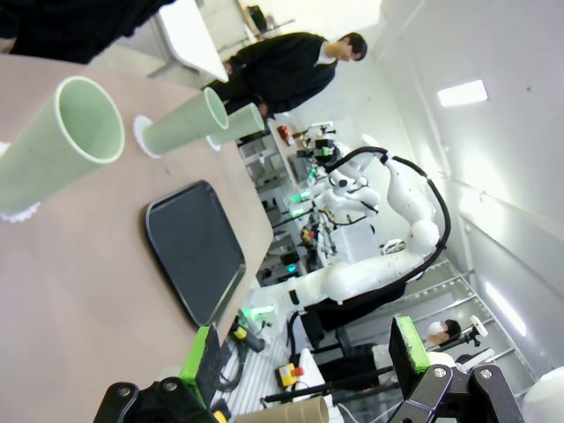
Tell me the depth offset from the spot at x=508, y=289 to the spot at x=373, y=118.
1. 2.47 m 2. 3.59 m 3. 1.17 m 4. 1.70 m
4. 1.70 m
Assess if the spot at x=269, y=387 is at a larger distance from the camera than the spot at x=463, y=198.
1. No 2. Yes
1. No
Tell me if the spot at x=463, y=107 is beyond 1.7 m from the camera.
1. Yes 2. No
1. Yes
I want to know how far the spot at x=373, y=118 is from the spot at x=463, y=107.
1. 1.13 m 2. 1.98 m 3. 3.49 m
2. 1.98 m
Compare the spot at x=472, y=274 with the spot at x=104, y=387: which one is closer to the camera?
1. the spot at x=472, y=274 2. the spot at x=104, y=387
2. the spot at x=104, y=387
